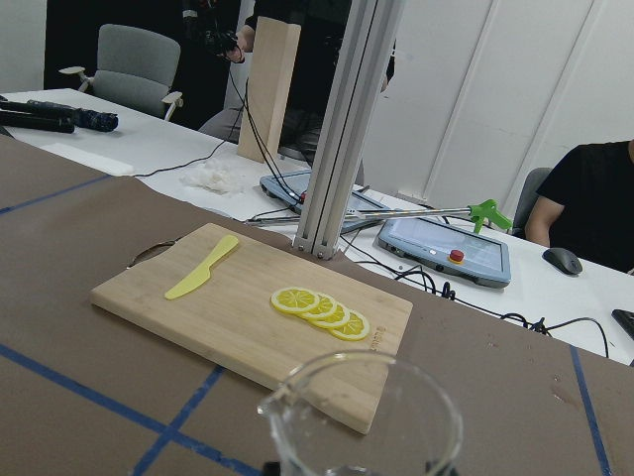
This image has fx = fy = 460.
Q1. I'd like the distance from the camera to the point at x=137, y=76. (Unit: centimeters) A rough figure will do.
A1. 252 cm

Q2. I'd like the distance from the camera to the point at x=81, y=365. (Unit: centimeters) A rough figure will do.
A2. 43 cm

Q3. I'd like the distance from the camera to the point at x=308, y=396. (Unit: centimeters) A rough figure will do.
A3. 44 cm

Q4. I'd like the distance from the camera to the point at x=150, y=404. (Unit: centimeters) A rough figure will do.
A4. 41 cm

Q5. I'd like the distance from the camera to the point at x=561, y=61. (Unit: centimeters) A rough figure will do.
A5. 216 cm

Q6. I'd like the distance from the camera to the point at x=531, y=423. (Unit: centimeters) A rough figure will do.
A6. 50 cm

